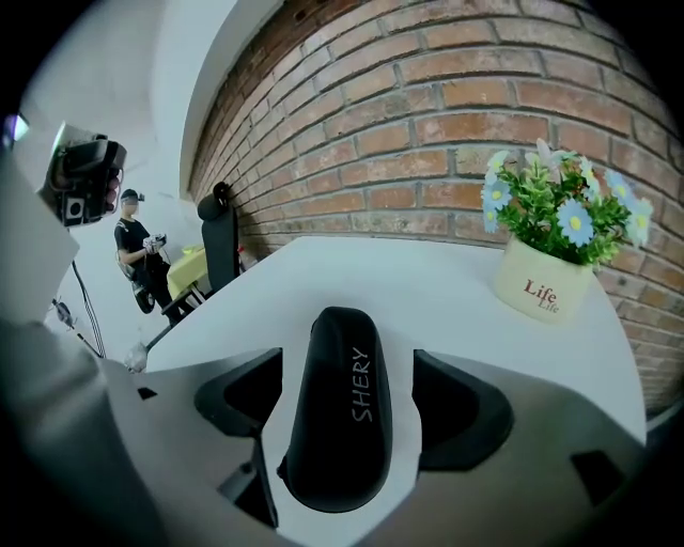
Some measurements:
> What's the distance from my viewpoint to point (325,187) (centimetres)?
Point (325,187) sits about 40.8 cm away.
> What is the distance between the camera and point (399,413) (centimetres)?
I'd say 10.9 cm.
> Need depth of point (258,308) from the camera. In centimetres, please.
I'd say 28.9 cm.
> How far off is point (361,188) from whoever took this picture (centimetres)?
35.3 cm.
